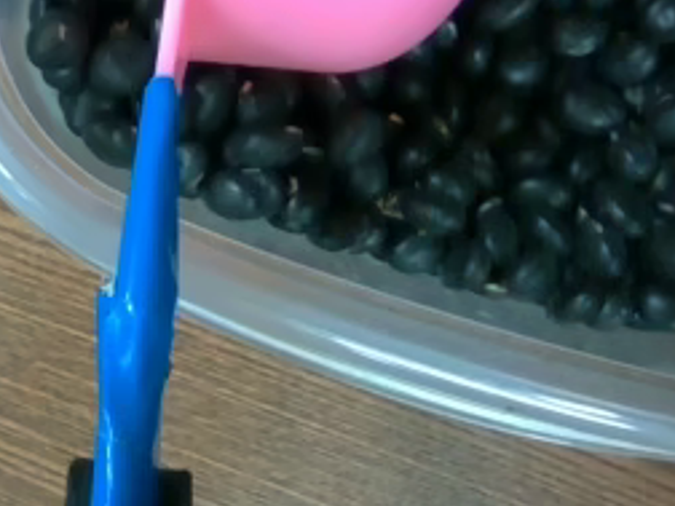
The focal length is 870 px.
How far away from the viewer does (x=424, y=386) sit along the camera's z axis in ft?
0.39

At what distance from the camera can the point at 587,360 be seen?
0.429 feet

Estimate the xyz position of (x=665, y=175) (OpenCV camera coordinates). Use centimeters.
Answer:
(5.3, -1.3, 16.4)

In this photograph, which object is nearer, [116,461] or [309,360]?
[116,461]

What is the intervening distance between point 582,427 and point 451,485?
8.2cm

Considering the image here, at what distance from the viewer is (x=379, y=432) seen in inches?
7.75

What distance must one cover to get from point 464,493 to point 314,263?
0.08m

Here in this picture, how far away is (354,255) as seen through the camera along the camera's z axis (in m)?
0.15

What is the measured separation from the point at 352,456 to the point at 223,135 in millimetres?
88

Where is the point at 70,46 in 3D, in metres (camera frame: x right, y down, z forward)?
(-0.040, -0.031, 0.127)

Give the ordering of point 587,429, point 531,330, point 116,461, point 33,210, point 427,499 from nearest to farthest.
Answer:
1. point 116,461
2. point 33,210
3. point 587,429
4. point 531,330
5. point 427,499

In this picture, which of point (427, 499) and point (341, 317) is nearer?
point (341, 317)

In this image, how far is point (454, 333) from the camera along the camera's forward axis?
11.8 centimetres

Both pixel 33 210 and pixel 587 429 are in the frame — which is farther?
pixel 587 429

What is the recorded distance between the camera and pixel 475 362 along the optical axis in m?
0.12

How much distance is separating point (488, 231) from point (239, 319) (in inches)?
2.24

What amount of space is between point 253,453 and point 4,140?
10.8cm

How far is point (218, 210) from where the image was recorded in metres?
0.14

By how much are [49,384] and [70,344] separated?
0.01 meters

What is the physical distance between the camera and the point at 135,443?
0.277 ft

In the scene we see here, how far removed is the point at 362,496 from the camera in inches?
7.78

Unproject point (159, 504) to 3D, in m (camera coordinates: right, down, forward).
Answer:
(-0.018, 0.026, 0.086)

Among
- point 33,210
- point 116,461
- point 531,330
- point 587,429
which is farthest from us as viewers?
point 531,330
